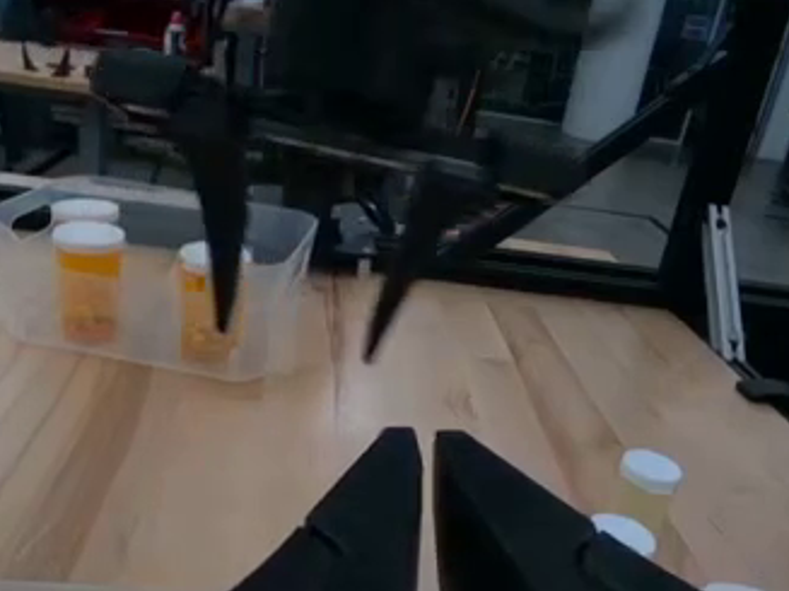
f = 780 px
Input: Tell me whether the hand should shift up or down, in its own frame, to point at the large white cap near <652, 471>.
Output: It's down in the gripper's frame.
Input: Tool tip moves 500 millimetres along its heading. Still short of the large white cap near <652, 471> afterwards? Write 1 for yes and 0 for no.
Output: 0
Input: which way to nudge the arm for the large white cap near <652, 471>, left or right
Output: I'd say right.
